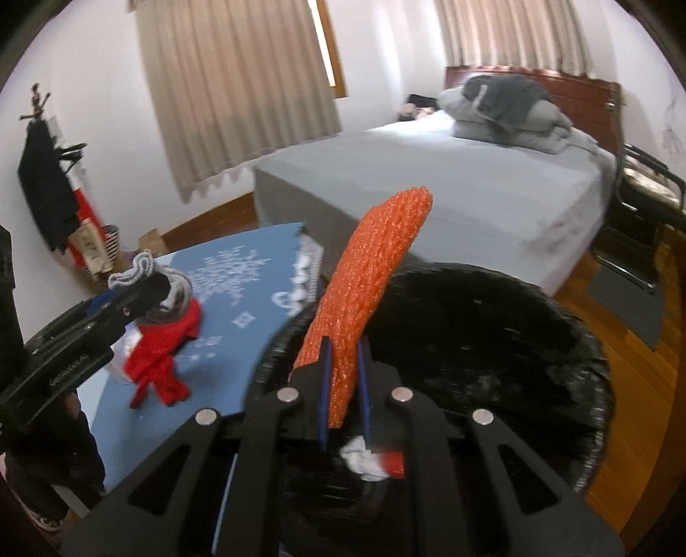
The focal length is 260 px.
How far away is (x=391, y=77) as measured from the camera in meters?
2.166

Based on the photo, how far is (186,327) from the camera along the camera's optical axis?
29.7 centimetres

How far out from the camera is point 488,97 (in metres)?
0.872

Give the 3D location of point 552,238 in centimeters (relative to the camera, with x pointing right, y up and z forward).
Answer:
(52.8, 10.9, 50.8)

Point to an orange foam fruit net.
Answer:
(369, 279)

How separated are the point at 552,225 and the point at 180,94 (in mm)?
2327

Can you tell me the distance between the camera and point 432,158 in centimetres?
89.7

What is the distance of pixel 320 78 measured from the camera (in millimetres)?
1797

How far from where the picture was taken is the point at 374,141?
1.318m

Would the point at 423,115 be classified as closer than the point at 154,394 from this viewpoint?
No

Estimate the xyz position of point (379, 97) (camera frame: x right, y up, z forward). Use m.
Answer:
(0.363, 1.920, 2.239)

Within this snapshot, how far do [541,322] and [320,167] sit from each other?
1.008 m

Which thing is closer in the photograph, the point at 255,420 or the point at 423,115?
the point at 255,420

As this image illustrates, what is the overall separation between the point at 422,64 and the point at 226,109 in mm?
2102

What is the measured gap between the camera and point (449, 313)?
1.008 feet

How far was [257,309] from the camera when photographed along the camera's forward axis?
1.099 ft

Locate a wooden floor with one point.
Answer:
(635, 386)

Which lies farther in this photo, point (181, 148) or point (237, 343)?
point (181, 148)

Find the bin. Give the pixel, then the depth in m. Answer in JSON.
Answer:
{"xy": [493, 343], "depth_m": 0.280}

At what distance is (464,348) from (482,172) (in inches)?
25.33
